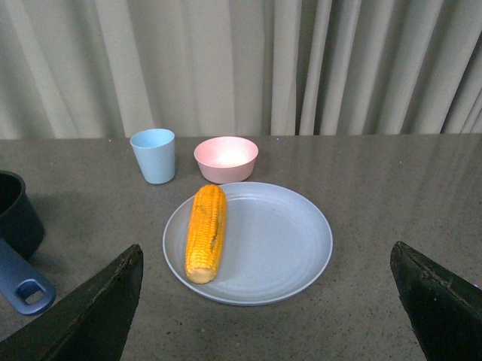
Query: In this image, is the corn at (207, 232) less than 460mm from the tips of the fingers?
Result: Yes
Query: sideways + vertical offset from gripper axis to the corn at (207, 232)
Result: Left 51mm, down 169mm
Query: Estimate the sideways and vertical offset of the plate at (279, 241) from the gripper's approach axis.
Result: Right 44mm, down 208mm
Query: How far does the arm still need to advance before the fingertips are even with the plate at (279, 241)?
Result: Approx. 246mm
